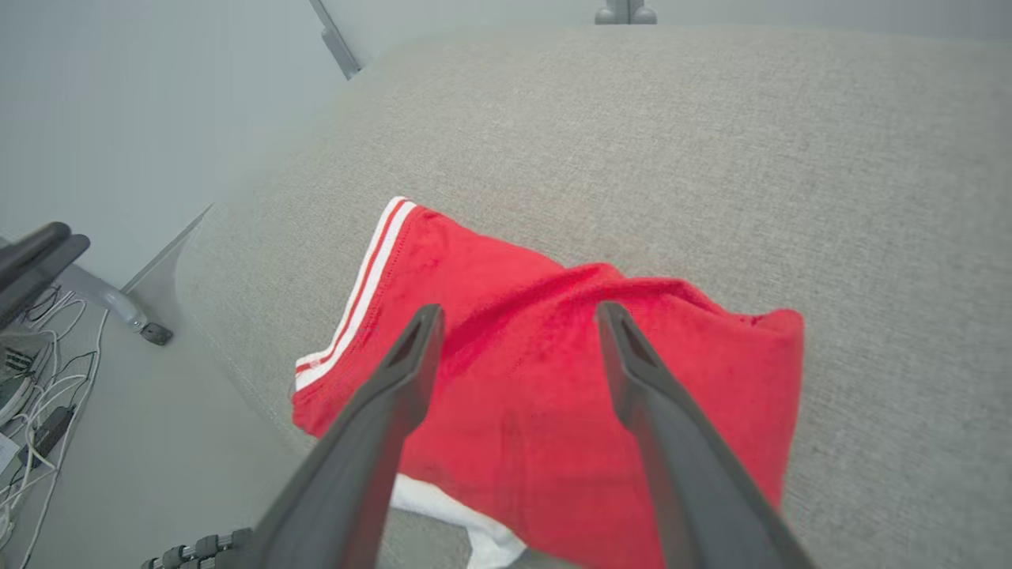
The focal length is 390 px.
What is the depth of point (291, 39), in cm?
109.8
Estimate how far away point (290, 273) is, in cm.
32.9
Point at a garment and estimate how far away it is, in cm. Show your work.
Location: (522, 445)
Endpoints: (509, 530), (585, 265)
Size in the image = sqrt((585 - 509)**2 + (530 - 265)**2) = 276 px
Physical size ~ 10.8 cm
Distance from the camera = focal length * physical size / size in the image = 390 * 10.8 / 276 = 15.3 cm
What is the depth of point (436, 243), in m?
0.194
